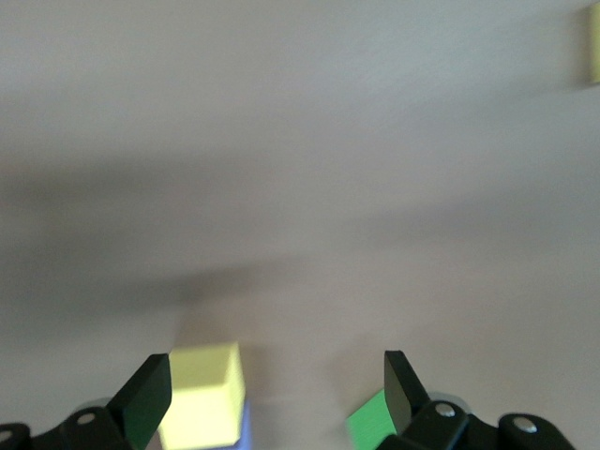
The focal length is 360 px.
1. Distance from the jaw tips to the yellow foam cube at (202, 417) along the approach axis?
11.2 centimeters
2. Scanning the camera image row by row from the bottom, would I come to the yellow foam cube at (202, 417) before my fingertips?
yes
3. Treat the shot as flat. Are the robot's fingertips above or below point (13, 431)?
above
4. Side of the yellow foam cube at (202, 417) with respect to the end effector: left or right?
left
